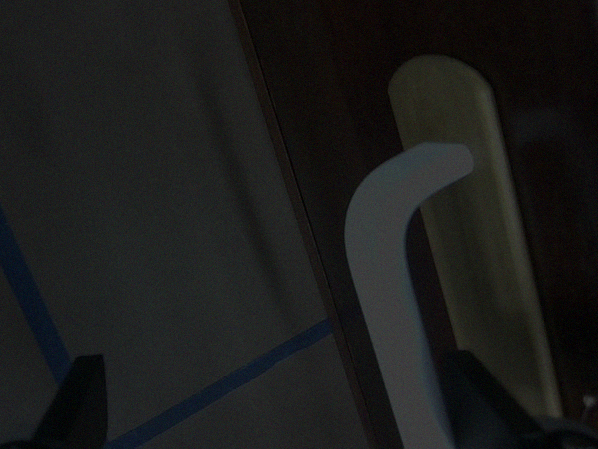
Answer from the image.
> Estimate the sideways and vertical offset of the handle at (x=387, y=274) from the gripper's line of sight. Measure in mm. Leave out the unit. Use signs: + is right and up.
(29, 33)
